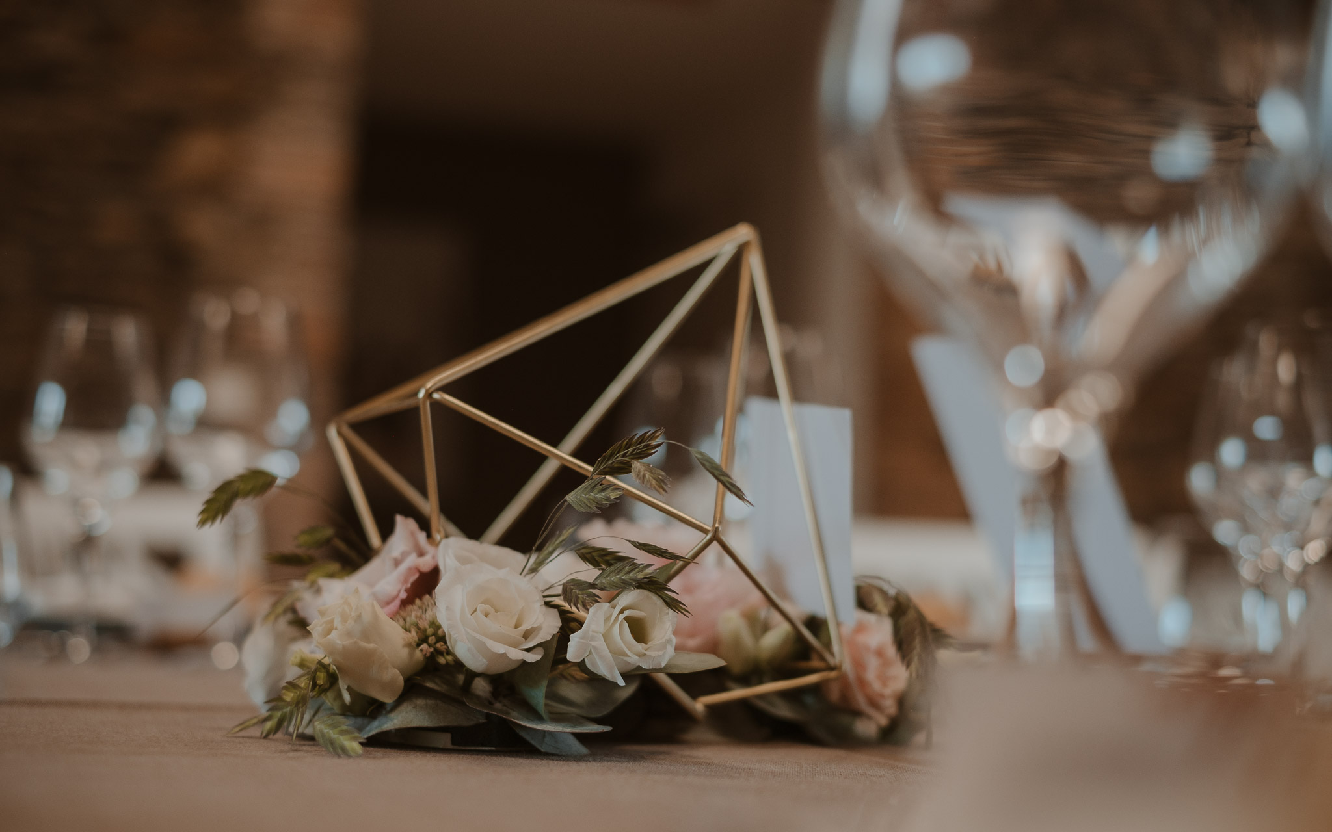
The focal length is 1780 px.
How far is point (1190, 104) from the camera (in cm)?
57.9
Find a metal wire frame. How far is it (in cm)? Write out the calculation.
Location: (594, 414)
Opposite edges: (335, 418), (806, 470)
Apparent size = √((806 − 335)² + (470 − 418)²) = 474 px
Physical size ≈ 18.4 cm
Depth = focal length × physical size ÷ apparent size = 1780 × 18.4 ÷ 474 = 69.1 cm
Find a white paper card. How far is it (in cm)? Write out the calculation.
Location: (1002, 490)
Opposite edges: (911, 344), (1164, 650)
Apparent size = √((1164 − 911)² + (650 − 344)²) = 397 px
Physical size ≈ 18.2 cm
Depth = focal length × physical size ÷ apparent size = 1780 × 18.2 ÷ 397 = 81.6 cm
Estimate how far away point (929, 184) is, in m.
0.61
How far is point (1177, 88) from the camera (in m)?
0.58
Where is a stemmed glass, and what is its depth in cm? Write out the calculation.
Location: (236, 413)
Opposite edges: (228, 639), (241, 288)
Apparent size = √((241 − 228)² + (639 − 288)²) = 351 px
Physical size ≈ 23.8 cm
Depth = focal length × physical size ÷ apparent size = 1780 × 23.8 ÷ 351 = 120.7 cm
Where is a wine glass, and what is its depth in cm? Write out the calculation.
Location: (92, 437)
Opposite edges: (81, 655), (100, 309)
Apparent size = √((100 − 81)² + (655 − 309)²) = 347 px
Physical size ≈ 22.5 cm
Depth = focal length × physical size ÷ apparent size = 1780 × 22.5 ÷ 347 = 115.4 cm
